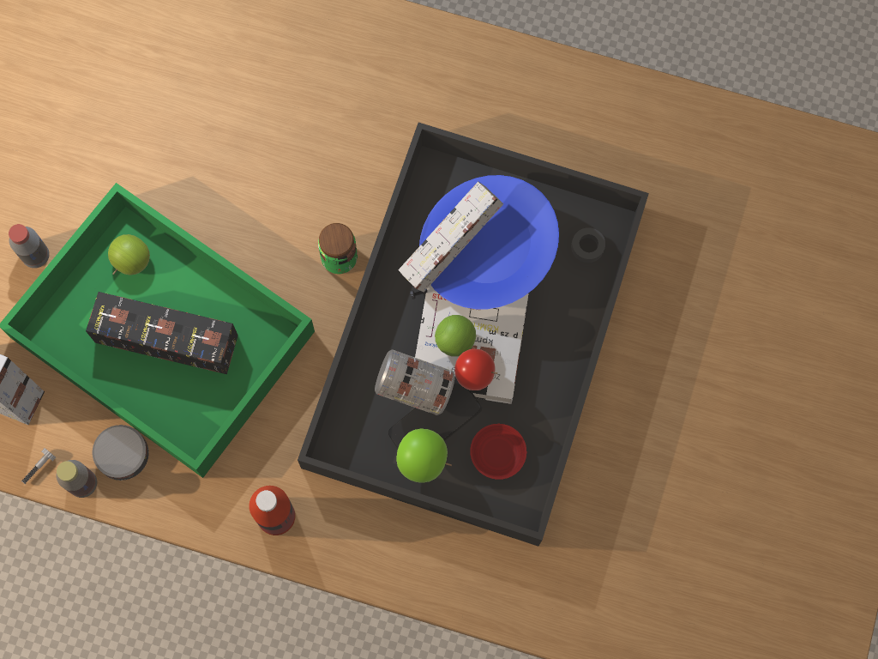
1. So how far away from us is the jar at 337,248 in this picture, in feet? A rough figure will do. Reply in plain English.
About 8 ft from the camera.
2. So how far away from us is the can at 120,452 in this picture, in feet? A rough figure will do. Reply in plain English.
About 8 ft from the camera.
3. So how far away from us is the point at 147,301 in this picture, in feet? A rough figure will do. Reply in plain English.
About 8 ft from the camera.
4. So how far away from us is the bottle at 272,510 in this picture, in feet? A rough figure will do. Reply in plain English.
About 7 ft from the camera.
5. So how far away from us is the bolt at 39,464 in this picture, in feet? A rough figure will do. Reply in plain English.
About 8 ft from the camera.
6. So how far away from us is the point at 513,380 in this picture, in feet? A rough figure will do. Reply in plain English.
About 8 ft from the camera.
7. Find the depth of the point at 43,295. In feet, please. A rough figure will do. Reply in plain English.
That's 8 ft.
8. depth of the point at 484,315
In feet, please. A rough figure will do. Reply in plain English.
About 8 ft from the camera.
